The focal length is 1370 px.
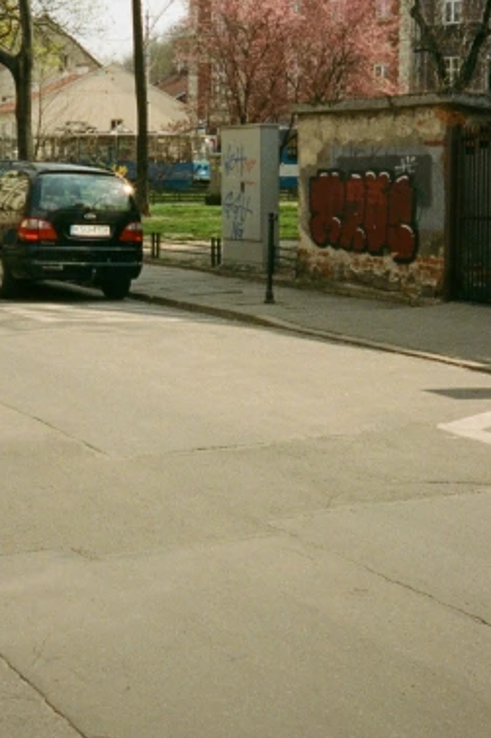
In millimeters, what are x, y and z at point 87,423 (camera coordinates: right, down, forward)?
(-1034, 352, 9007)

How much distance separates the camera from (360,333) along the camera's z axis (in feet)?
47.5

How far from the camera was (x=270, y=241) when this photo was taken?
57.8 ft

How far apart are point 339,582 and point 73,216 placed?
38.7 ft

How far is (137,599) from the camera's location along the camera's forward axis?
5.39 meters

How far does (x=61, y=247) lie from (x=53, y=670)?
12.5 meters

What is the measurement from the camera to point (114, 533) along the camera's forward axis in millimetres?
6355

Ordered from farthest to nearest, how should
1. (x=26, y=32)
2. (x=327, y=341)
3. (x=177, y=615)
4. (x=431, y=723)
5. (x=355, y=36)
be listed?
(x=355, y=36) > (x=26, y=32) > (x=327, y=341) > (x=177, y=615) > (x=431, y=723)

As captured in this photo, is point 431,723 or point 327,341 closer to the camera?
point 431,723

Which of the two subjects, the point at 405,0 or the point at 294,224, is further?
the point at 405,0

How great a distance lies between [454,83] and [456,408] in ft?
94.0

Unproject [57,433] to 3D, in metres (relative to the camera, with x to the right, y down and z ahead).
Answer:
(-1.18, 0.40, 8.65)

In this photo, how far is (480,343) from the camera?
1356 centimetres

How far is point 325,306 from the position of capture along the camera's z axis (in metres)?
16.8

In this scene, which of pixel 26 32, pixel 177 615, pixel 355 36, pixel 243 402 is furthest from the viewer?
pixel 355 36

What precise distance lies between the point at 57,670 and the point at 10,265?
12760 millimetres

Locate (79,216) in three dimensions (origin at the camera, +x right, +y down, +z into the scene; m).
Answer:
(-2.07, -1.89, 16.89)

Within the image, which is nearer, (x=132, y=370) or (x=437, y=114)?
(x=132, y=370)

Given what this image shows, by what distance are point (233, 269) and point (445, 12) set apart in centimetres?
4566

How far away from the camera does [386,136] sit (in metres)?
17.3

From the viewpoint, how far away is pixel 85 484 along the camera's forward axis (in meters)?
7.29

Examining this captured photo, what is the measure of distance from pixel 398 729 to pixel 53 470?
12.3ft

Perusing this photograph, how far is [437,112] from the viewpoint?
1639 centimetres
